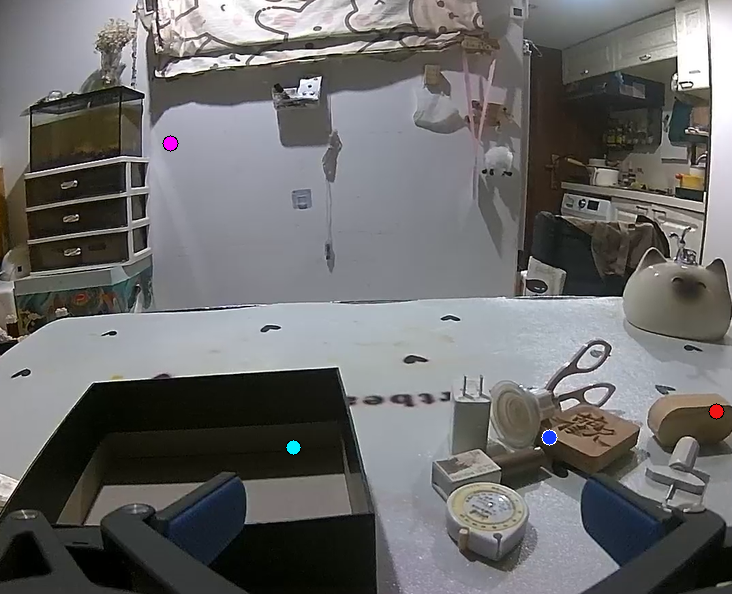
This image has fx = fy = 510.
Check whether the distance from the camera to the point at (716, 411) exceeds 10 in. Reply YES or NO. YES
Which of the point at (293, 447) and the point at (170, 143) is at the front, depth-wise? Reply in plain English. Between the point at (293, 447) and the point at (170, 143), the lens is nearest to the point at (293, 447).
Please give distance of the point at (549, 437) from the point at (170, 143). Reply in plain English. The distance separating the point at (549, 437) and the point at (170, 143) is roughly 55.4 in.
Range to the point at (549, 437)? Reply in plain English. From the look of it, the point at (549, 437) is 14.4 in from the camera.
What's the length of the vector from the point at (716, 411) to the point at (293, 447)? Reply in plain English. Taking depth into account, the point at (716, 411) and the point at (293, 447) are 14.3 in apart.
